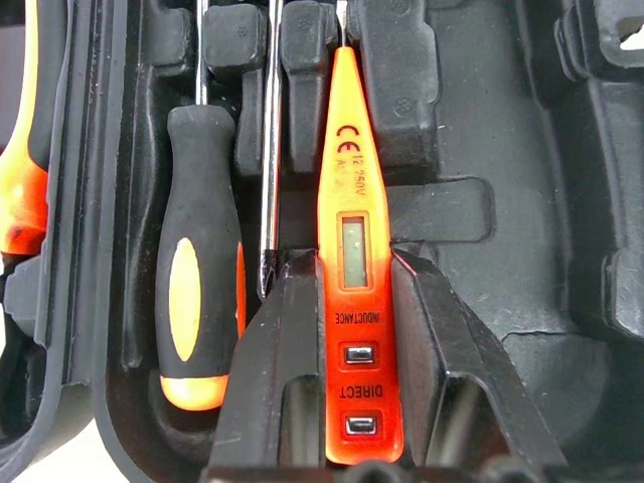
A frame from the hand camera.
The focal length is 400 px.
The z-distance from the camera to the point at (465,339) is 0.066 meters.
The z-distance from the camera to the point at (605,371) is 0.101 meters.
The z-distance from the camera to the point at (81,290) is 0.103 meters.
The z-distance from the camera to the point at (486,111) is 0.115 meters.
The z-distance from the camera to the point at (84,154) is 0.109 meters.
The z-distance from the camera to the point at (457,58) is 0.119 meters.
